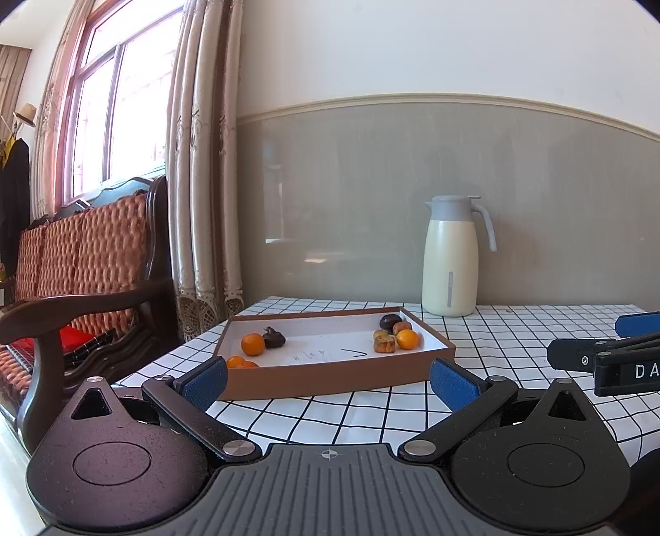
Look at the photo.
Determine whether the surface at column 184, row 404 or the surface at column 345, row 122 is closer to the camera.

the surface at column 184, row 404

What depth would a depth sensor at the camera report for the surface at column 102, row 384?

It's roughly 7.6 centimeters from the lens.

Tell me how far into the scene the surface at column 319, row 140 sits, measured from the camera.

Around 80.7 centimeters.

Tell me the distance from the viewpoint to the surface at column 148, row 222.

Looks like 84.3 centimeters.

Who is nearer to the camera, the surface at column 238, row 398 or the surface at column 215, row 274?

The closer one is the surface at column 238, row 398.

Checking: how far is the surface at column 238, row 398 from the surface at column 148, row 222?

The distance is about 74.7 centimeters.

